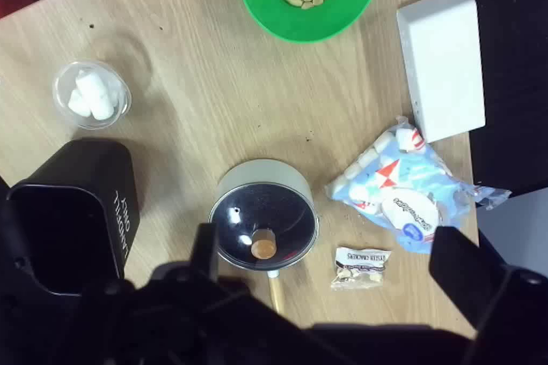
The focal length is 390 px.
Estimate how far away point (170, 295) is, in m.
0.109
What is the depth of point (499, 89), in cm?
138.4
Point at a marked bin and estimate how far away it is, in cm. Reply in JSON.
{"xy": [98, 166], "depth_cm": 52.7}
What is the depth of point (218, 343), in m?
0.094
